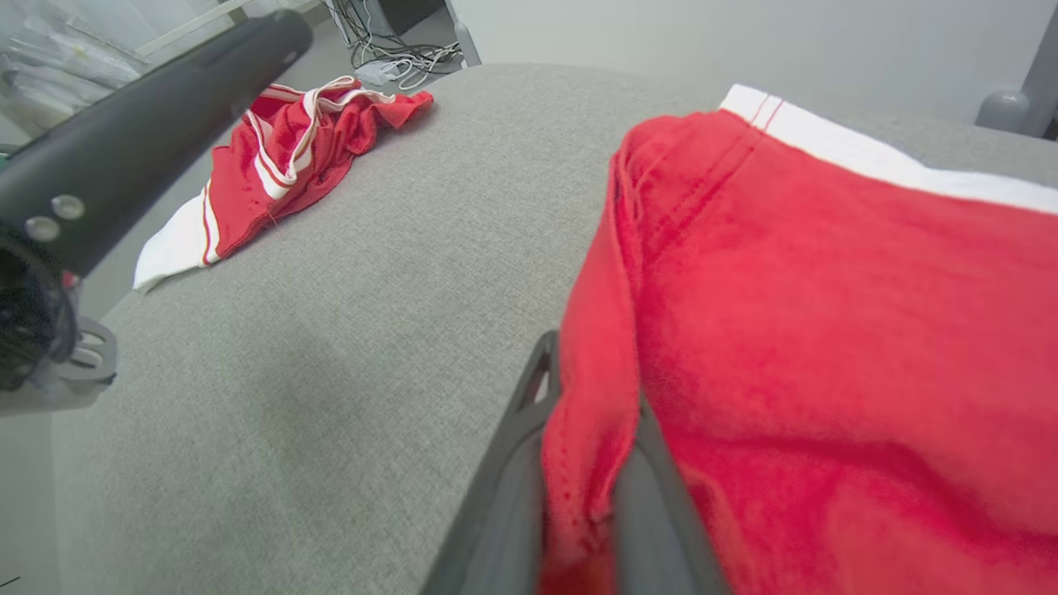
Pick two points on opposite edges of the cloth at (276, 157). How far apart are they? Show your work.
Physical size ≈ 23.2 cm
Opposite edges: (133, 281), (360, 86)
Size in pixels = √((360 - 133)² + (281 - 86)²) = 299 px
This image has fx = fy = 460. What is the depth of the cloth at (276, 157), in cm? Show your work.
Distance from the camera = focal length × physical size / size in pixels = 460 × 23.2 / 299 = 35.7 cm
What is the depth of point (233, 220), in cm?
32.8
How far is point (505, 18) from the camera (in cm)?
85.7
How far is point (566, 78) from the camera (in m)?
0.398
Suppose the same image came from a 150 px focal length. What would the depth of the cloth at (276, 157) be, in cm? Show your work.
Distance from the camera = focal length × physical size / size in pixels = 150 × 23.2 / 299 = 11.6 cm
